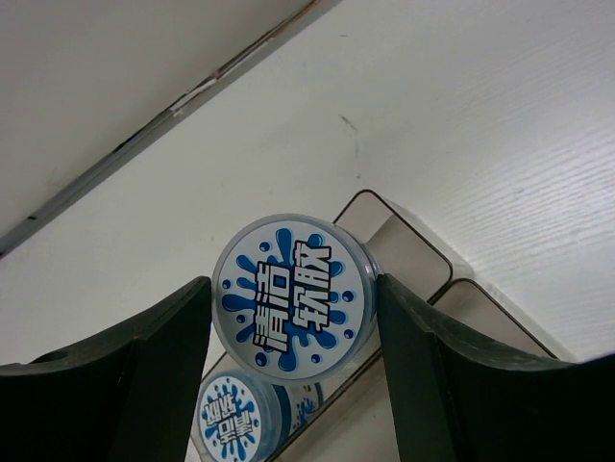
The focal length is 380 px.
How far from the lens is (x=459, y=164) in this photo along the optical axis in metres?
0.266

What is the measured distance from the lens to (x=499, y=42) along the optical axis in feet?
0.868

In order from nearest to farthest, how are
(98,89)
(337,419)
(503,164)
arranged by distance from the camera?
(503,164) → (337,419) → (98,89)

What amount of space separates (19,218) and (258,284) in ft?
2.478

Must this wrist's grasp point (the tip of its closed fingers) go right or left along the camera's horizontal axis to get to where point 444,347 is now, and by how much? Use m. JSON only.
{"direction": "right", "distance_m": 0.033}

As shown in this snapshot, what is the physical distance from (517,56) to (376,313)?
222 millimetres

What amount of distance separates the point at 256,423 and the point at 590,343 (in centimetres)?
20.3

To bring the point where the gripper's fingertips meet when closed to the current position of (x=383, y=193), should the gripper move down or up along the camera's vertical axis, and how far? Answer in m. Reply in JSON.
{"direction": "up", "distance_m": 0.050}

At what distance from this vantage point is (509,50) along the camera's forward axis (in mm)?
260

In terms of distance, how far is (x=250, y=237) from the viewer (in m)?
0.145

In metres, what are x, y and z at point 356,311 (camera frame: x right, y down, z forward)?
(0.016, 0.027, 0.132)

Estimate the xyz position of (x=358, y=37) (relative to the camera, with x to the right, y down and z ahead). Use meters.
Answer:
(0.044, -0.175, 0.335)

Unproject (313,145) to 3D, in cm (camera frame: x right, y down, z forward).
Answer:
(0.4, -7.9, 34.3)

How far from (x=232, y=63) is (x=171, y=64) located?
2.82 inches

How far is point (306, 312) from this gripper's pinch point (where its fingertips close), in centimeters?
1.6

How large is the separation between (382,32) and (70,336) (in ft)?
1.830

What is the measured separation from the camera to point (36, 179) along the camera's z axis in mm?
596

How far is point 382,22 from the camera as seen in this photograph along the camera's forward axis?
323 millimetres

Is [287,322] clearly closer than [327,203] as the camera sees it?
Yes

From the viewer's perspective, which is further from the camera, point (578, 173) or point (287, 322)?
point (578, 173)

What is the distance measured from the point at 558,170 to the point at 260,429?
246mm

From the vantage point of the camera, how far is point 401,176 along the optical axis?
28.9 centimetres

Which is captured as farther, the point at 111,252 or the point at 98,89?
the point at 111,252

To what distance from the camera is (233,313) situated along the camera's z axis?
0.479 ft

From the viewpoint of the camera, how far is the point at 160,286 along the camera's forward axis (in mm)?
436

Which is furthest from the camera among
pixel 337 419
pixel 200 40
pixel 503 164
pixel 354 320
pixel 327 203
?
pixel 200 40

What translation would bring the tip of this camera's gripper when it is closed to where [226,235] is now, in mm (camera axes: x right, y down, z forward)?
(-80, -18, 239)
